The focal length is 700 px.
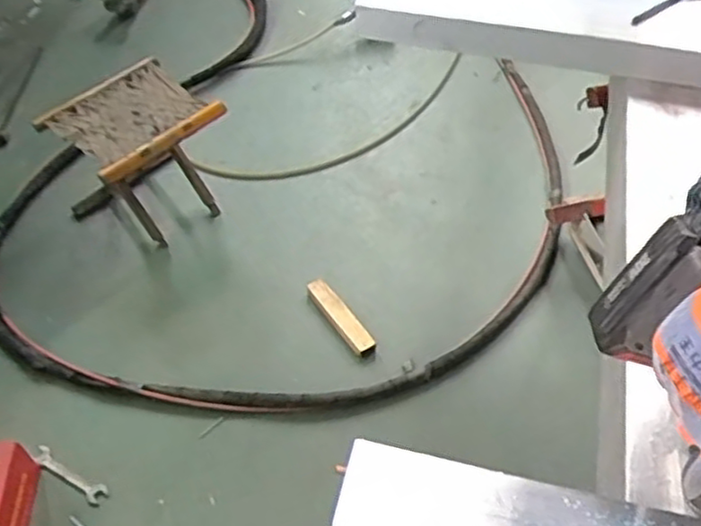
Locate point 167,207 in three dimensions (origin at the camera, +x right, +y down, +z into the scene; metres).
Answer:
(-0.390, -0.118, 1.483)

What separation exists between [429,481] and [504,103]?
132.5 cm

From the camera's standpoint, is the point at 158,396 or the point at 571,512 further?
the point at 158,396

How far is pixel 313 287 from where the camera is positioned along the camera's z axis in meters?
1.327

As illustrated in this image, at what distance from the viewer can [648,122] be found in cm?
84.9

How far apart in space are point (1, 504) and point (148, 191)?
2.333 ft

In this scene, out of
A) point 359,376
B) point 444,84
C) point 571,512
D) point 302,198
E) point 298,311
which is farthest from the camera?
point 444,84

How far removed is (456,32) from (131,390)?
2.574ft

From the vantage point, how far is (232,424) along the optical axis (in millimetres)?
1158

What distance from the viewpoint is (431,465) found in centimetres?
51.6

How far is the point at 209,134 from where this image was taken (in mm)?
1509

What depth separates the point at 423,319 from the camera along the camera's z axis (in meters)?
1.285

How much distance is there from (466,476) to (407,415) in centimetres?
66.7

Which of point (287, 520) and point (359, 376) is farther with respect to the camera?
point (359, 376)

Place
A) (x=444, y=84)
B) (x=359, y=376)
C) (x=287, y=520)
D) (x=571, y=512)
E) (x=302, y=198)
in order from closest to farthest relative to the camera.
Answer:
(x=571, y=512), (x=287, y=520), (x=359, y=376), (x=302, y=198), (x=444, y=84)

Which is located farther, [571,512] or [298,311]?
[298,311]

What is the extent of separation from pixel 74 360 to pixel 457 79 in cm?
111.0

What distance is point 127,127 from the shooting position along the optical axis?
4.191ft

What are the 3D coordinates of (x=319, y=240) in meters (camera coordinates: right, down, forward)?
(-0.064, -0.047, 1.429)

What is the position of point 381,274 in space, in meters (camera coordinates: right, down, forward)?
(0.062, 0.022, 1.369)

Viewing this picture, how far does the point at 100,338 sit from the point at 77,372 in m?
0.080

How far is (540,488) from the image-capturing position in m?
0.503

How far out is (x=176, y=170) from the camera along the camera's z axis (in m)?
1.553
